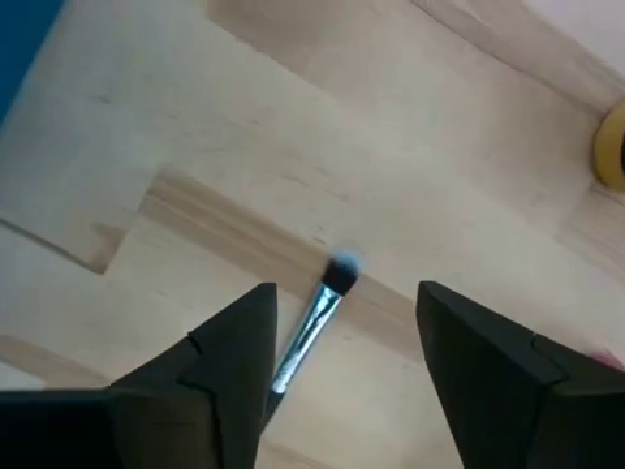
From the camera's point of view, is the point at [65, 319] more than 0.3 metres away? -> No
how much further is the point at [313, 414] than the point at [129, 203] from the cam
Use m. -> 0.024
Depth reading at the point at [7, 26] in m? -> 0.120
